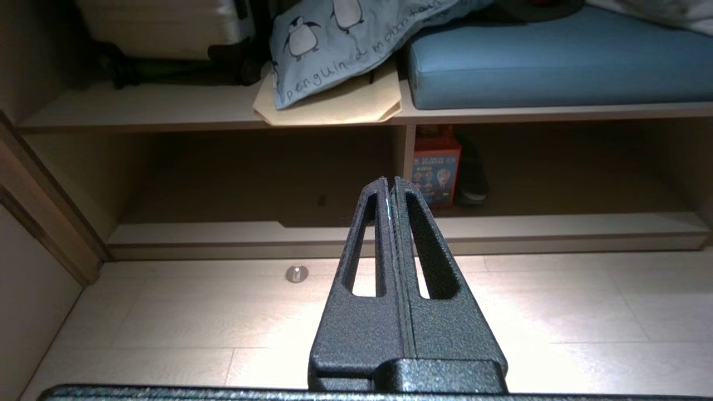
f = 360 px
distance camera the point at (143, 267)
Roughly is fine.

98 cm, roughly.

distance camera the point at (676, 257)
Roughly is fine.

95 cm, roughly.

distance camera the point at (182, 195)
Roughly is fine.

108 cm, roughly.

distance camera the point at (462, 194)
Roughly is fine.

98 cm, roughly.

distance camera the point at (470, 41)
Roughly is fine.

72 cm, roughly.

